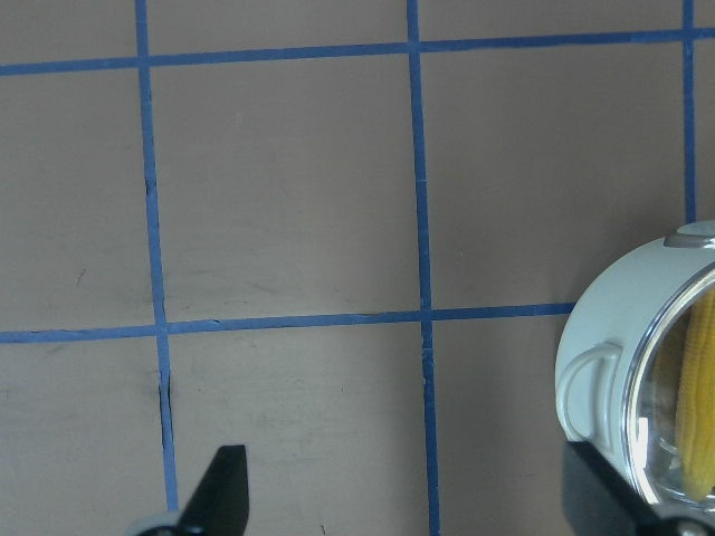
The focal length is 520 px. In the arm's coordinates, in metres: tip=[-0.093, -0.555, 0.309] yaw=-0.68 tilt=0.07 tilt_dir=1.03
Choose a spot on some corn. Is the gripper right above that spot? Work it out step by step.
Corn: at (696, 393)
Where the gripper would land: (378, 321)
Offset right in the picture ≈ 0.243 m
Offset up in the picture ≈ -0.046 m
Picture right, in the arm's axes = (cos(yaw), sin(yaw)) = (cos(-0.68), sin(-0.68)) = (0.778, -0.629)
Picture up, in the arm's axes = (-sin(yaw), cos(yaw)) = (0.629, 0.778)
Move = offset right × picture right + offset up × picture up = 0.243 × (0.778, -0.629) + (-0.046) × (0.629, 0.778) = (0.160, -0.189) m
Target = tip + move = (-0.093, -0.555) + (0.160, -0.189) = (0.067, -0.744) m
Length of the move = √(0.160² + (-0.189)²) = 0.248 m
Lined up (within 0.02 m)? 0.248 ≥ 0.02, so no
